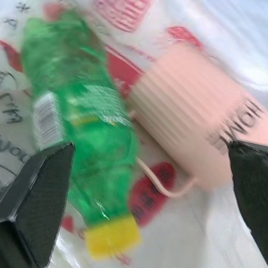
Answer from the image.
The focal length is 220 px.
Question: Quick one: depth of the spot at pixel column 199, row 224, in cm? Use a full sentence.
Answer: The camera is separated from the spot at pixel column 199, row 224 by 16.8 cm.

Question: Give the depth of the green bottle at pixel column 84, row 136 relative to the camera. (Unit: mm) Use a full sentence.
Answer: Looking through the camera, the green bottle at pixel column 84, row 136 is about 113 mm away.

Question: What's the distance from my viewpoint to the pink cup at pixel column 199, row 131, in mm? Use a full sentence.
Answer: From the viewpoint of this photo, the pink cup at pixel column 199, row 131 is 146 mm away.

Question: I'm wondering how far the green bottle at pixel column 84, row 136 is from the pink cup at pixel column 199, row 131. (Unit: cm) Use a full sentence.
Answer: The estimated distance from the green bottle at pixel column 84, row 136 to the pink cup at pixel column 199, row 131 is 7.6 cm.

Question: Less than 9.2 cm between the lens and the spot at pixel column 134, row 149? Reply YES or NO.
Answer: NO

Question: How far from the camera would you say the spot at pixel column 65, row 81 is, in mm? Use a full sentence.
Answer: From the viewpoint of this photo, the spot at pixel column 65, row 81 is 126 mm away.

